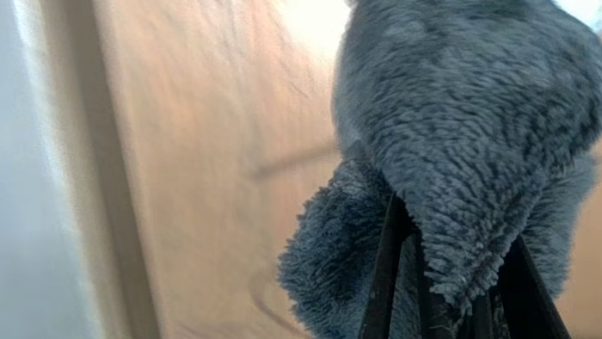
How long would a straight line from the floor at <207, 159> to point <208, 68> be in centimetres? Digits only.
8.0
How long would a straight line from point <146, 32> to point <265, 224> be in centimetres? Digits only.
19.0
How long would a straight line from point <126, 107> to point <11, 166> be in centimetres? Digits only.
12.1
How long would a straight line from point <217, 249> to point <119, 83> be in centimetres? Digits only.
16.9
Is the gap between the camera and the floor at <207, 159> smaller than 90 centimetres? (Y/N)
Y.
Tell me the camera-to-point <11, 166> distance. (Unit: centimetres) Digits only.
42.4
